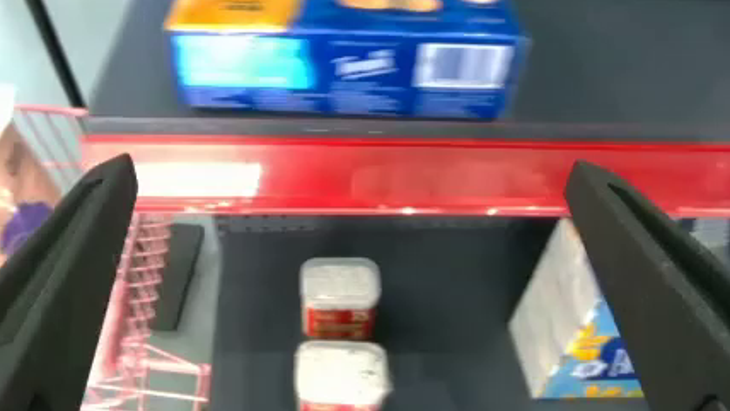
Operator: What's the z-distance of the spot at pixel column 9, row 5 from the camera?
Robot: I'd say 80.6 inches.
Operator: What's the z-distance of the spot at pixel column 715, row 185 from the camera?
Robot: I'd say 11.8 inches.
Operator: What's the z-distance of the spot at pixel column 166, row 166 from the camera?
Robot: I'd say 10.4 inches.
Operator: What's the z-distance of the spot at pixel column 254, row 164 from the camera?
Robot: I'd say 10.5 inches.
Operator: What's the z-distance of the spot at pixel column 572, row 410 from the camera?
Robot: I'd say 25.1 inches.
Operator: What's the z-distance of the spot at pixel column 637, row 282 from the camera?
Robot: I'd say 4.2 inches.
